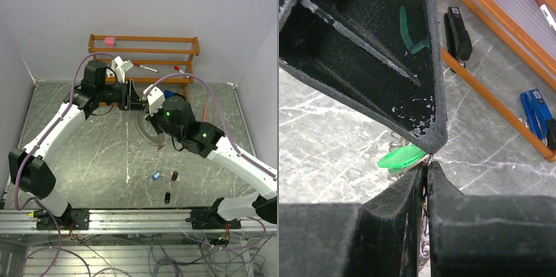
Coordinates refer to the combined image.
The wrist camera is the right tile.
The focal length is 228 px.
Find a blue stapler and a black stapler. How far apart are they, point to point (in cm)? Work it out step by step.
Blue stapler: pixel (538, 115), depth ~ 51.9 cm
Black stapler: pixel (458, 35), depth ~ 48.7 cm
Gap in the image plane ~ 25.3 cm
Depth gap = 51.9 - 48.7 = 3.2 cm
Total distance = sqrt(gap in the image plane**2 + depth gap**2) = sqrt(25.3**2 + 3.2**2) = 25.5 cm
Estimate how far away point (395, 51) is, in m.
0.09
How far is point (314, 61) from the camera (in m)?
0.09
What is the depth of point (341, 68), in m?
0.09
